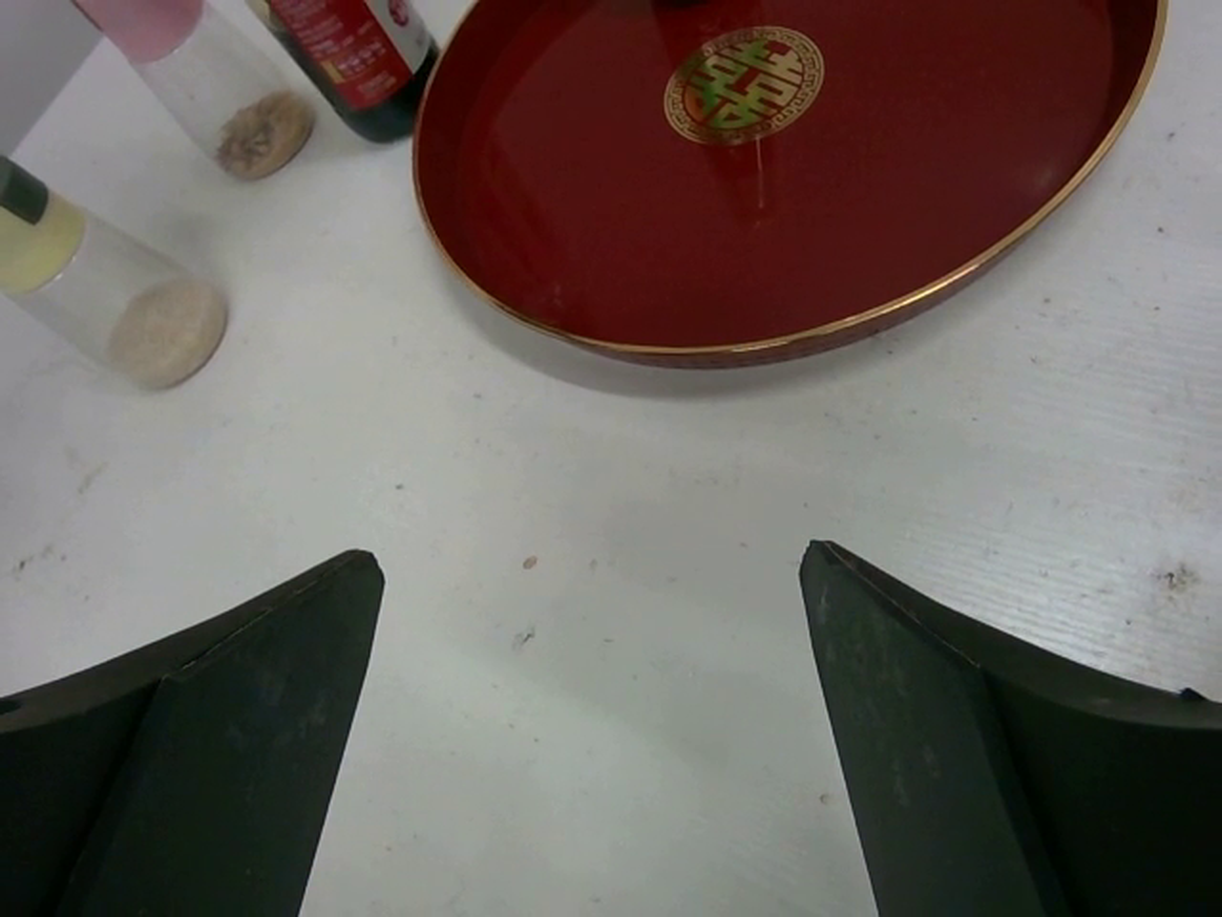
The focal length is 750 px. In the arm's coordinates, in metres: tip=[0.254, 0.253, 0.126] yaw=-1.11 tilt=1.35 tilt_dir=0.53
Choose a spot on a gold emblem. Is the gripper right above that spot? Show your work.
Gold emblem: at (745, 83)
Going straight down, the gripper lands at: (708, 668)
Offset right in the image ≈ 0.037 m
Offset up in the image ≈ 0.246 m
Image right, in the arm's axes = (cos(yaw), sin(yaw)) = (cos(-1.11), sin(-1.11)) = (0.445, -0.896)
Image up, in the arm's axes = (-sin(yaw), cos(yaw)) = (0.896, 0.445)
Move = offset right × image right + offset up × image up = 0.037 × (0.445, -0.896) + 0.246 × (0.896, 0.445) = (0.237, 0.076) m
Target = tip + move = (0.254, 0.253) + (0.237, 0.076) = (0.491, 0.329) m
Distance to move = √(0.237² + 0.076²) = 0.249 m
Lined up (within 0.02 m)? 0.249 ≥ 0.02, so no
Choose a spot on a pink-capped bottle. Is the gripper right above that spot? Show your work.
Pink-capped bottle: at (214, 86)
Going straight down, the gripper lands at: (708, 668)
Offset right in the image ≈ -0.221 m
Offset up in the image ≈ 0.296 m
Image right, in the arm's axes = (cos(yaw), sin(yaw)) = (cos(-1.11), sin(-1.11)) = (0.445, -0.896)
Image up, in the arm's axes = (-sin(yaw), cos(yaw)) = (0.896, 0.445)
Move = offset right × image right + offset up × image up = -0.221 × (0.445, -0.896) + 0.296 × (0.896, 0.445) = (0.167, 0.330) m
Target = tip + move = (0.254, 0.253) + (0.167, 0.330) = (0.421, 0.583) m
Distance to move = √(0.167² + 0.330²) = 0.370 m
Lined up (within 0.02 m)? 0.370 ≥ 0.02, so no
